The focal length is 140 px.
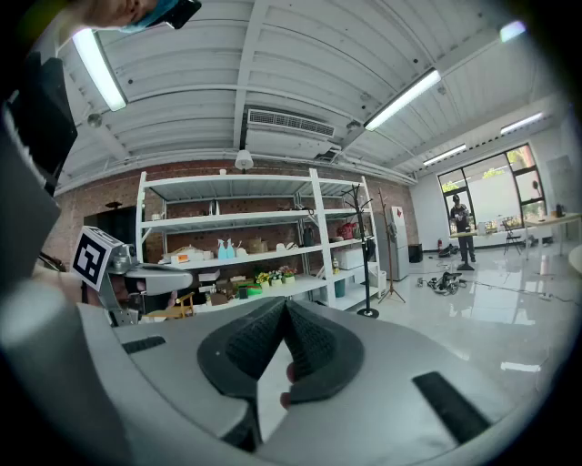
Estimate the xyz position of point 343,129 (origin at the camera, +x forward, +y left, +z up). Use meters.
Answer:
(1.939, -0.924, 1.776)

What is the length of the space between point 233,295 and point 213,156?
1.95m

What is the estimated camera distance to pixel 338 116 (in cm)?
166.2

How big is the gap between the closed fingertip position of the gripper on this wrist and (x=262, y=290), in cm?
147.4

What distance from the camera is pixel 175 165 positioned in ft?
5.26

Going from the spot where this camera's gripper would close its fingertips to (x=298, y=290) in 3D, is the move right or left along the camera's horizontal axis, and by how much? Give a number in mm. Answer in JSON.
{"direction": "right", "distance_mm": 105}

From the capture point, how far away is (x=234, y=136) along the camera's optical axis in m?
1.62

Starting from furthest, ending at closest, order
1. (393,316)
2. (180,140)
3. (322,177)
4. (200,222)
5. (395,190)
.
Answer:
(395,190)
(322,177)
(180,140)
(393,316)
(200,222)

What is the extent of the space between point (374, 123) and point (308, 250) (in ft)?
6.08

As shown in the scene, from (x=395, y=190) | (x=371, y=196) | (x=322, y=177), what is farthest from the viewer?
(x=395, y=190)

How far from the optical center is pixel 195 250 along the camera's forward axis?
4.545ft

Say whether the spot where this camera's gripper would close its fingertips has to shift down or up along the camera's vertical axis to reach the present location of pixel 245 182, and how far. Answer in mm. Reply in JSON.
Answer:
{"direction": "up", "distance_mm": 632}

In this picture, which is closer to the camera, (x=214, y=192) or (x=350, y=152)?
(x=214, y=192)

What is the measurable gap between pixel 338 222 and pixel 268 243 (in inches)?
53.48

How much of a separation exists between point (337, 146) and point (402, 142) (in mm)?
1646

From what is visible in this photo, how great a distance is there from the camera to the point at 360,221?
1.61 meters

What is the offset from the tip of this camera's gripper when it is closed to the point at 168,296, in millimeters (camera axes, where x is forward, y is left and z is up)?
(75, 206, -59)

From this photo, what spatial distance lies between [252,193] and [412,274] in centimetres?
357.2

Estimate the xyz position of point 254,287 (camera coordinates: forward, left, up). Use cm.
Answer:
(141.7, 38.7, -59.3)

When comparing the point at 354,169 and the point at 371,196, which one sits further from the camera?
the point at 371,196

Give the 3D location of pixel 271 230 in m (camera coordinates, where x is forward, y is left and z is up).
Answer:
(2.029, 0.270, 0.033)

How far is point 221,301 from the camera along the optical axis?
1.11 m

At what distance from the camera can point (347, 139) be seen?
207.1 cm

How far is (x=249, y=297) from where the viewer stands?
1284mm

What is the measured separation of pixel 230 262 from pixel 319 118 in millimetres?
2304

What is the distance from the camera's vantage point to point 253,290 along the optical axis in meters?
1.34
